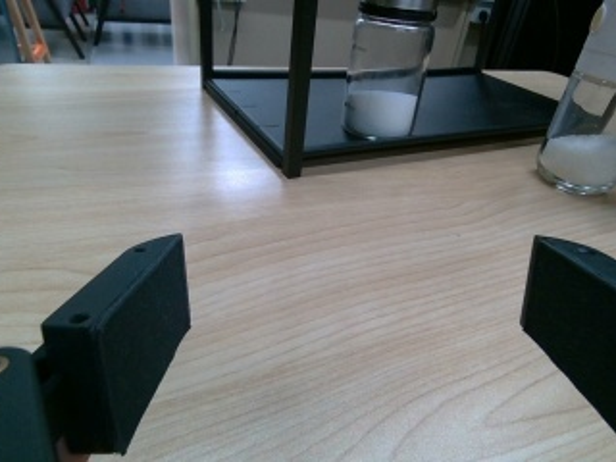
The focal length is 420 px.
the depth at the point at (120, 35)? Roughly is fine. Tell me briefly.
The estimated depth of the point at (120, 35) from the camera is 332 centimeters.

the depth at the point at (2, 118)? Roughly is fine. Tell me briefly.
The estimated depth of the point at (2, 118) from the camera is 31 centimeters.

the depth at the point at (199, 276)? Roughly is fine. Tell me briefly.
The estimated depth of the point at (199, 276) from the camera is 19 centimeters.

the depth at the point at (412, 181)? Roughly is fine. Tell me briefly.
The estimated depth of the point at (412, 181) from the camera is 30 centimeters.

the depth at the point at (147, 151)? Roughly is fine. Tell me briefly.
The estimated depth of the point at (147, 151) from the camera is 29 centimeters.

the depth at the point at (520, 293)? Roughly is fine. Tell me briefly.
The estimated depth of the point at (520, 293) from the camera is 21 centimeters.

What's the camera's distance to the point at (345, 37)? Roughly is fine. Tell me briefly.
The point at (345, 37) has a depth from the camera of 163 centimeters.

